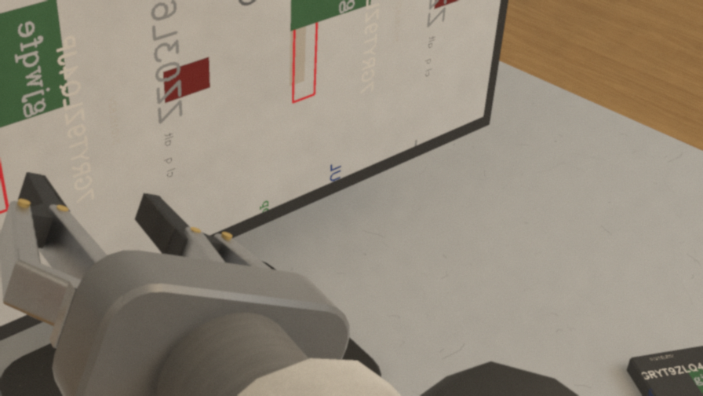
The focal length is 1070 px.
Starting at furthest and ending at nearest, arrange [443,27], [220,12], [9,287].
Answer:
[443,27]
[220,12]
[9,287]

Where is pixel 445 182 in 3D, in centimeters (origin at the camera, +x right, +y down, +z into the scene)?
(8.2, -1.3, 93.7)

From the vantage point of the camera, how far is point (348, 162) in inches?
28.12

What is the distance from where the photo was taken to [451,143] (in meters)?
0.986

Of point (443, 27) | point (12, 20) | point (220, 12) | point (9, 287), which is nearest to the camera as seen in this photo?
point (9, 287)

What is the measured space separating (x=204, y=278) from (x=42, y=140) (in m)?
0.237

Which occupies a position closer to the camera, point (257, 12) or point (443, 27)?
point (257, 12)

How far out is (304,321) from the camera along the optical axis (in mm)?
360

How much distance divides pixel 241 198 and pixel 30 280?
12.40 inches

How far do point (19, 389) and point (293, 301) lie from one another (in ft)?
1.373

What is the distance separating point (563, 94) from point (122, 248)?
0.576m

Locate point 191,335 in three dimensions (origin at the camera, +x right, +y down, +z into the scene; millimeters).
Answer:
(-50, 43, 334)

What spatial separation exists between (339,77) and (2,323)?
0.246 m

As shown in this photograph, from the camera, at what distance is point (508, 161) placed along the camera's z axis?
38.09 inches

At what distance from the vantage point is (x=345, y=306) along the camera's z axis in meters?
0.805

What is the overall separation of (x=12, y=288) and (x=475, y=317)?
497 mm

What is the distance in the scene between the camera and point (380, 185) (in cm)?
92.9

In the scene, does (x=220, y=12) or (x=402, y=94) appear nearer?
(x=220, y=12)

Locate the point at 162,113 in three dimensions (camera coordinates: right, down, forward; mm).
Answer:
(-104, -46, 589)

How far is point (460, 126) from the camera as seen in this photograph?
0.776 meters

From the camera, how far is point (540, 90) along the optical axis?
106.8cm

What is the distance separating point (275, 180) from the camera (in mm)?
677
